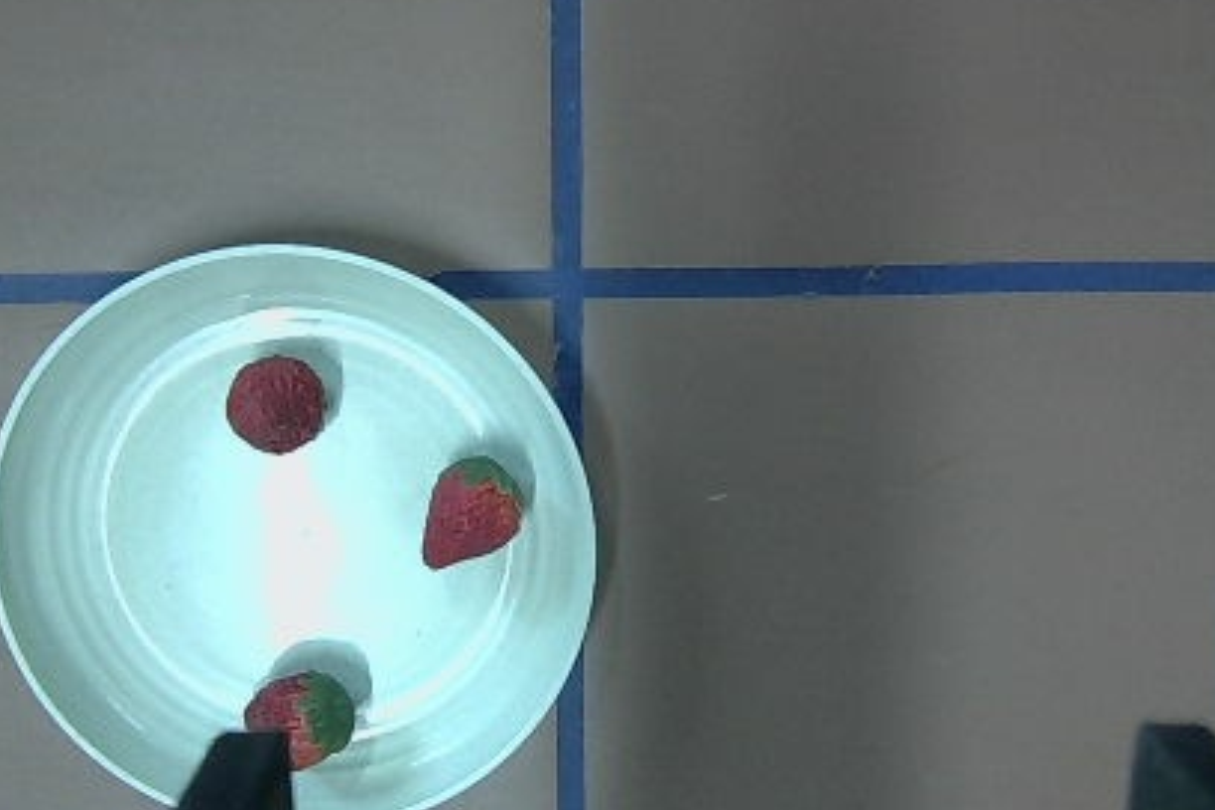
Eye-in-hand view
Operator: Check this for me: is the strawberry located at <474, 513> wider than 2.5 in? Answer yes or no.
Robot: No.
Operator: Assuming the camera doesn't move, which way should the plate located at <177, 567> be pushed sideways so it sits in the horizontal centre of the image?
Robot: Right.
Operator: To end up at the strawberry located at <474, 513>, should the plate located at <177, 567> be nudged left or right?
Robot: Right.
